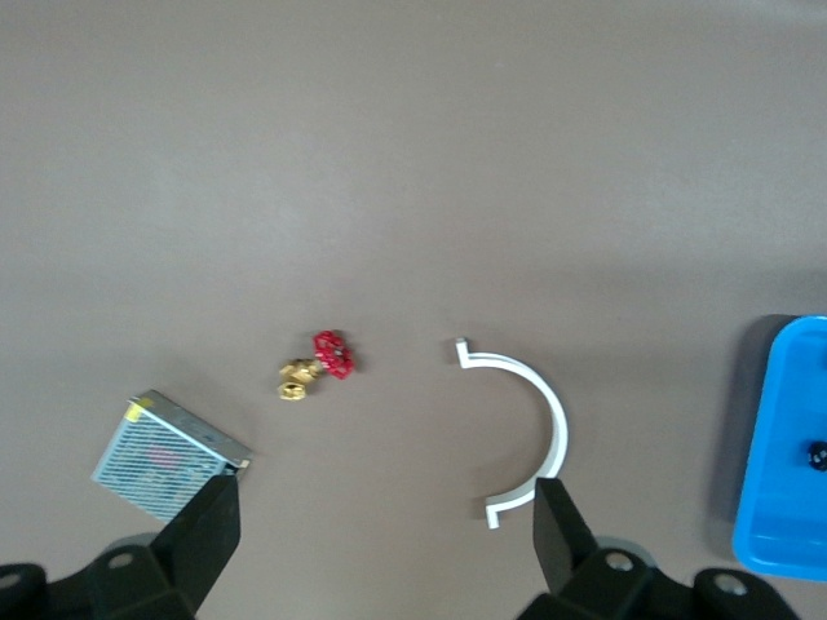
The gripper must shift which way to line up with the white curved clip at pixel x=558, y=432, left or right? right
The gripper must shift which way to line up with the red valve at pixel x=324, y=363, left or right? left
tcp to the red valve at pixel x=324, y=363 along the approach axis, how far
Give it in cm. ~31.0 cm
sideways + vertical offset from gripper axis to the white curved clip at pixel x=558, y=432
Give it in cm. right: 14.9 cm, down: 8.1 cm
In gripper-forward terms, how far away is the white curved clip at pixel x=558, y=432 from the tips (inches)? ~12.7 in
